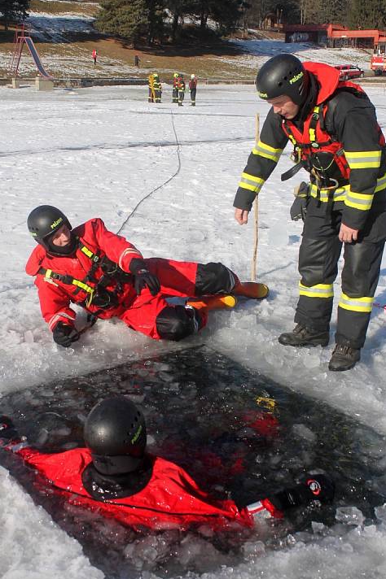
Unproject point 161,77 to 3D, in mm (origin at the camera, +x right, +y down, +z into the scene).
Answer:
(-2271, -15367, 42846)

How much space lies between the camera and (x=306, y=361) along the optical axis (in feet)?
13.4

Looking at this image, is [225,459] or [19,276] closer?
[225,459]

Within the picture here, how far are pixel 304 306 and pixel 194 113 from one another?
18593 mm

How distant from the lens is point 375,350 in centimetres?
428

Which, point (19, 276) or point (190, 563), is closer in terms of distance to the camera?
point (190, 563)

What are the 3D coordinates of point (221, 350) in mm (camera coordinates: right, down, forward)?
(205, 449, 4345)

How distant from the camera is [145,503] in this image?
265 centimetres

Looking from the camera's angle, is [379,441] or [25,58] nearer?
[379,441]

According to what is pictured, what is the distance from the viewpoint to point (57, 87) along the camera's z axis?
33.4m

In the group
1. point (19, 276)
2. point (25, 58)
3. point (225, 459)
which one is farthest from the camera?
point (25, 58)

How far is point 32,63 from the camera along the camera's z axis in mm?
41156

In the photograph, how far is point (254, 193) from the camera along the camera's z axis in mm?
4190

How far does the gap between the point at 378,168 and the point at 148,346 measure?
6.77ft

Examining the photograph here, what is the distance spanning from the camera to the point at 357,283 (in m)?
3.78

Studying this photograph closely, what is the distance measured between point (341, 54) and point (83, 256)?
205 feet

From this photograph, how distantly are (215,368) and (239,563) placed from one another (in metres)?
1.75

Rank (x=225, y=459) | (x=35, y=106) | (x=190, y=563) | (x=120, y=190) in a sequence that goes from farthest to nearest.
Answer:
(x=35, y=106), (x=120, y=190), (x=225, y=459), (x=190, y=563)

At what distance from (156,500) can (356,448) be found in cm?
116

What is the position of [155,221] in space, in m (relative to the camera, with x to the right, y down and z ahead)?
(-0.48, -0.86, 7.50)

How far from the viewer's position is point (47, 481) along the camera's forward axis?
2.90m

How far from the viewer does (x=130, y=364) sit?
163 inches

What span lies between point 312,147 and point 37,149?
33.5 feet
